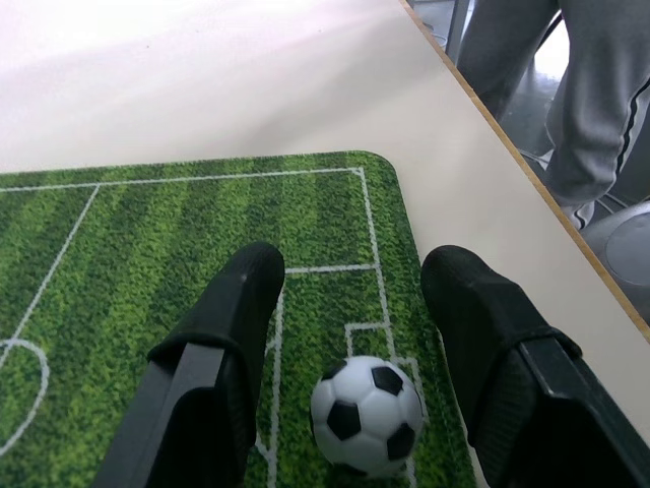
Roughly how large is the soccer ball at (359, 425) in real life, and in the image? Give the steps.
True size ≈ 2.3 cm
Endpoints: (340, 465), (391, 364)
Size in the image = √((391 - 340)² + (465 - 364)²) = 113 px
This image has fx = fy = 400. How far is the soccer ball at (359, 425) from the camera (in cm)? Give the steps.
Depth = focal length · true size / size in the image = 400 · 2.3 / 113 = 8.1 cm
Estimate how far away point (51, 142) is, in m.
0.207
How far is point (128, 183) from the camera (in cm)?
17.0
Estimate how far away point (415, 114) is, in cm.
19.3
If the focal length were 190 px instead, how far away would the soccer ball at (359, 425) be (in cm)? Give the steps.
Depth = focal length · true size / size in the image = 190 · 2.3 / 113 = 3.9 cm
